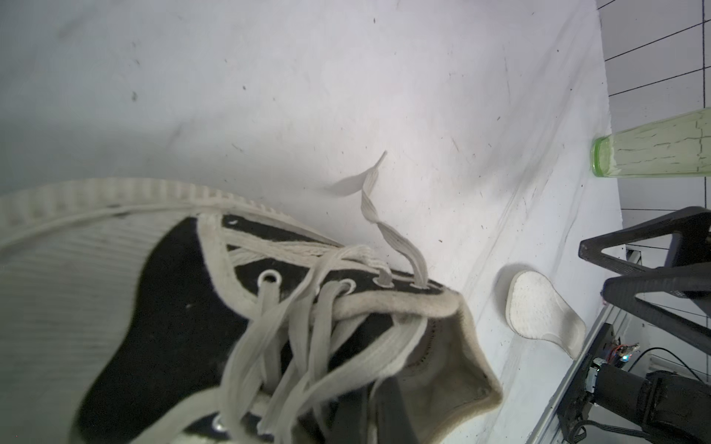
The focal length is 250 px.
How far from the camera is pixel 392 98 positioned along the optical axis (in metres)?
0.196

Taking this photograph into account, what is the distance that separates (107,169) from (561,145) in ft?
1.471

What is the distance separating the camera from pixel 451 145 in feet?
0.761

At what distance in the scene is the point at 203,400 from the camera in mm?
79

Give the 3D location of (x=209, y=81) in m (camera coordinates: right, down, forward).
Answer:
(-0.084, -0.072, 0.135)

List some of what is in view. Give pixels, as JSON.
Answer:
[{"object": "laces", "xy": [308, 330]}]

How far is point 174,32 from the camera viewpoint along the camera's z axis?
0.127 m

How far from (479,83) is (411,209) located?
0.472ft

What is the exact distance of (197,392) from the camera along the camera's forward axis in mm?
80

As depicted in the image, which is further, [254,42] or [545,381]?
[545,381]

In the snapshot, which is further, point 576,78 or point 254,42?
point 576,78

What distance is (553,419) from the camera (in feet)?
1.202

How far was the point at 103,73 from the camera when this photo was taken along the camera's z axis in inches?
4.52

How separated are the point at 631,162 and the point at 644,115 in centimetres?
16.4

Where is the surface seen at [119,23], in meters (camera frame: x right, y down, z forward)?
(-0.115, -0.087, 0.117)

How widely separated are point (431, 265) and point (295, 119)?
0.158m

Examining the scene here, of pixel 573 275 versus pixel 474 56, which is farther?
pixel 573 275

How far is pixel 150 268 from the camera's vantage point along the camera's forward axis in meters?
0.085
